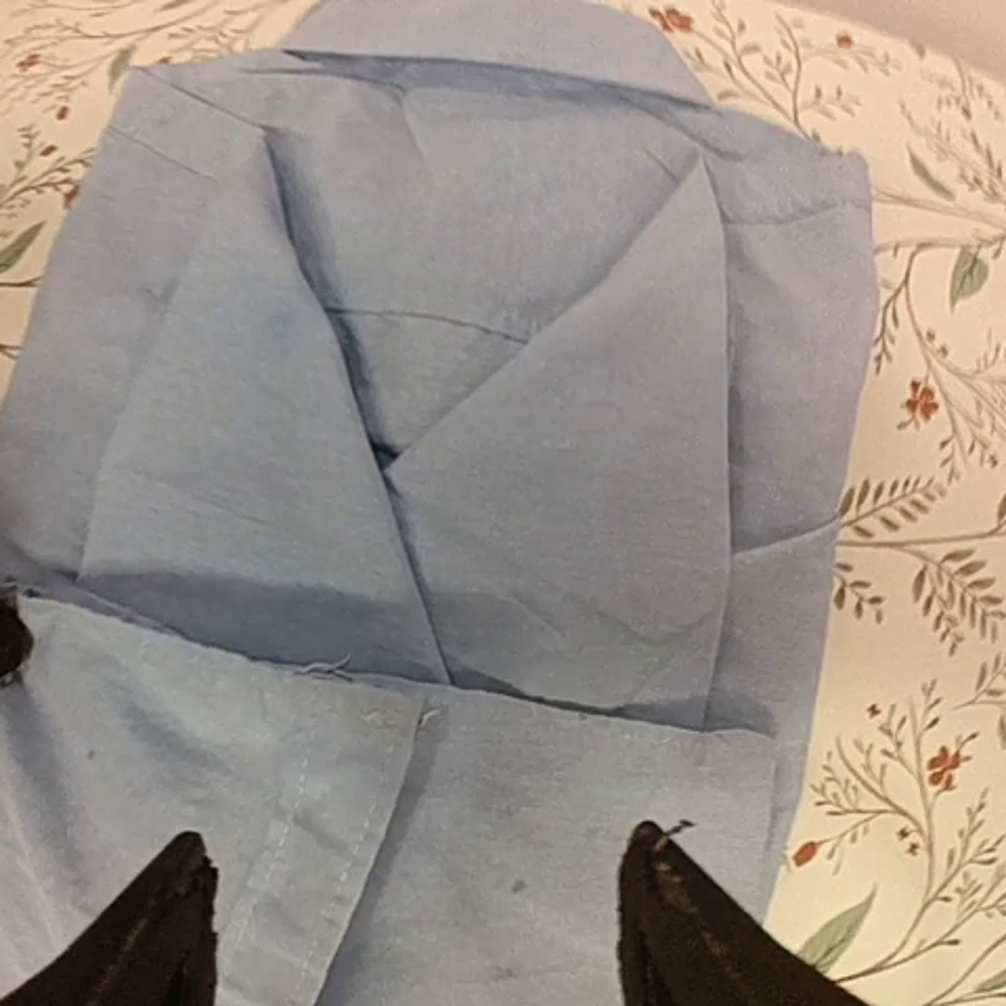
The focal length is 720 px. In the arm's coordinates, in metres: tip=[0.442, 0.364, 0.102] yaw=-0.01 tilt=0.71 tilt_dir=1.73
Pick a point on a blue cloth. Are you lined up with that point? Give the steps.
Blue cloth: pixel (445, 464)
Spot straight below the gripper: (461, 788)
Offset right in the picture ≈ -0.001 m
Offset up in the picture ≈ 0.083 m
Picture right, in the arm's axes = (cos(yaw), sin(yaw)) = (cos(-0.01), sin(-0.01)) = (1.000, -0.010)
Picture up, in the arm's axes = (-sin(yaw), cos(yaw)) = (0.010, 1.000)
Move = offset right * picture right + offset up * picture up = -0.001 * (1.000, -0.010) + 0.083 * (0.010, 1.000) = (0.000, 0.083) m
Goal = tip + move = (0.442, 0.364) + (0.000, 0.083) = (0.442, 0.447) m
Length of the move = sqrt(0.000^2 + 0.083^2) = 0.083 m
Lined up (within 0.02 m)? 0.083 >= 0.02, so no
